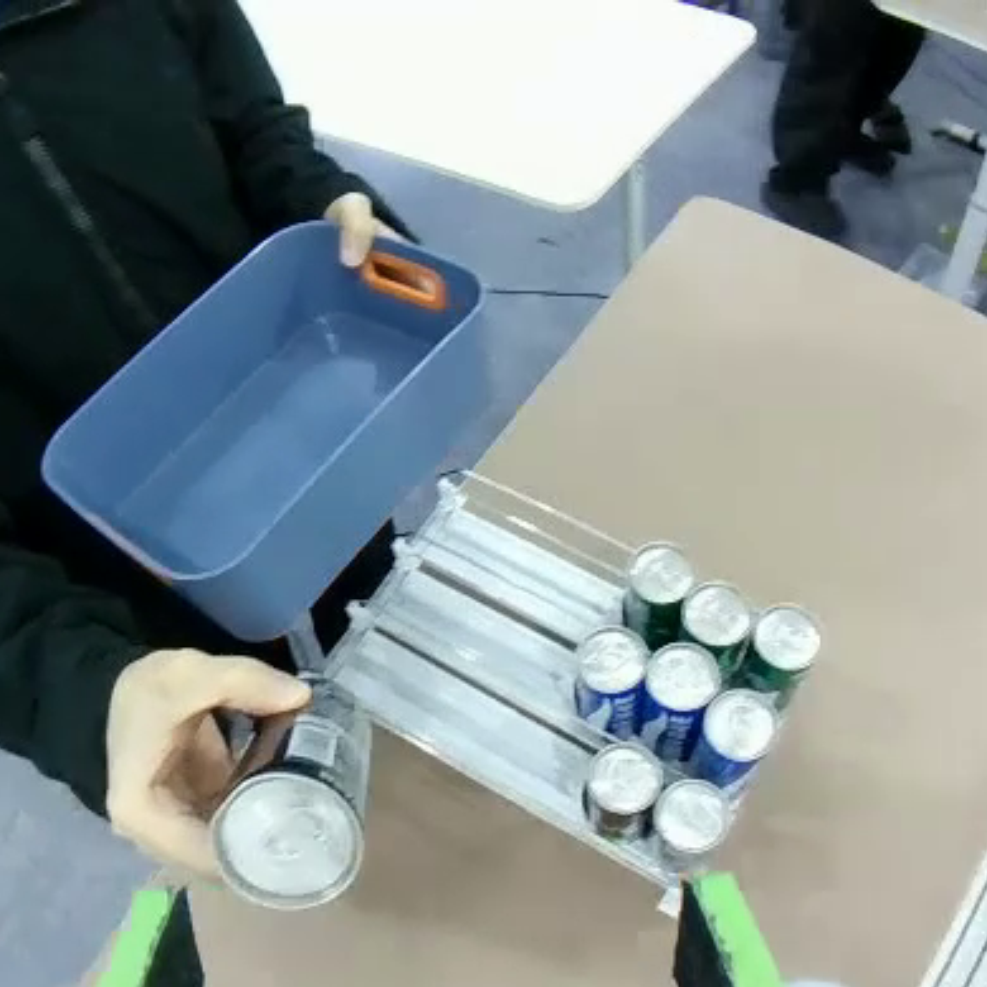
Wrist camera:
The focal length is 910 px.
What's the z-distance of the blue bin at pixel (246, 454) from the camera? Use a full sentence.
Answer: The blue bin at pixel (246, 454) sits 0.655 m from the camera.
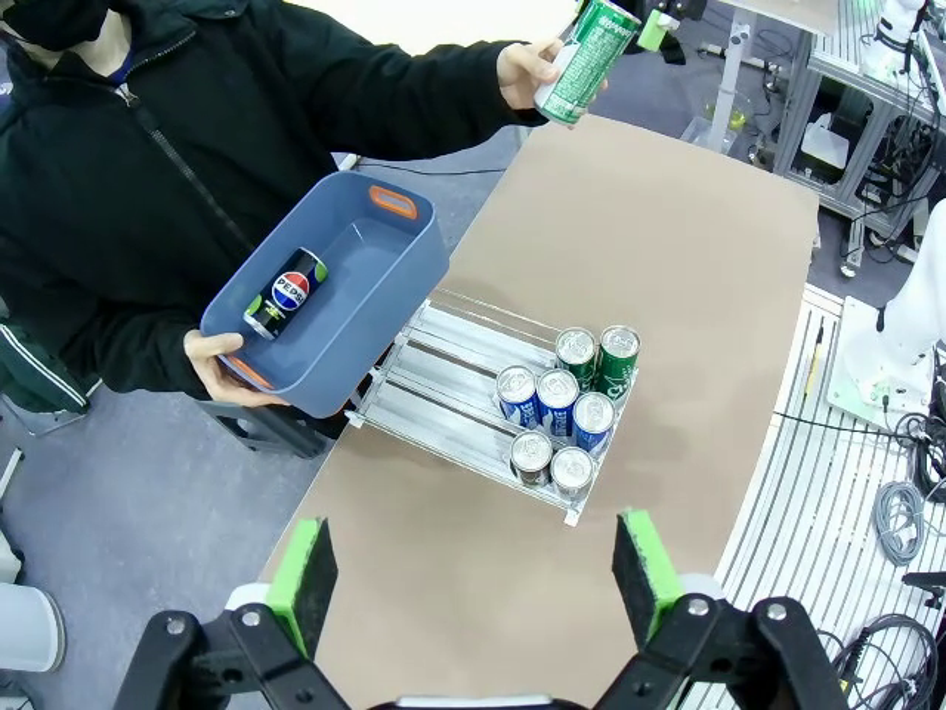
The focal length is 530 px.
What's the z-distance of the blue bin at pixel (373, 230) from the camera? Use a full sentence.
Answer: The blue bin at pixel (373, 230) sits 0.697 m from the camera.
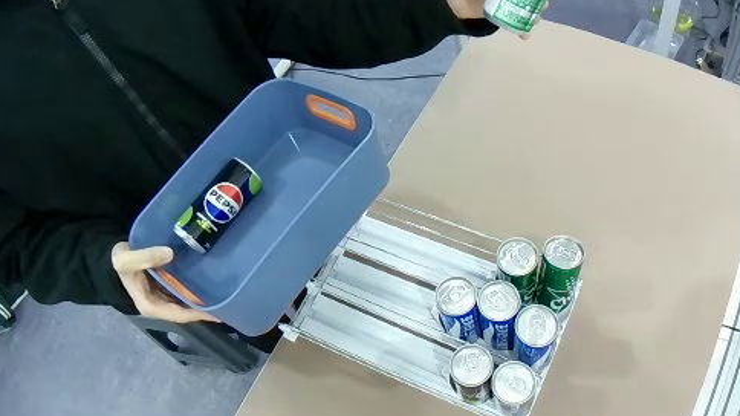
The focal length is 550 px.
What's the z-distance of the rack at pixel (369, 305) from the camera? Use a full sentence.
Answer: The rack at pixel (369, 305) sits 0.820 m from the camera.
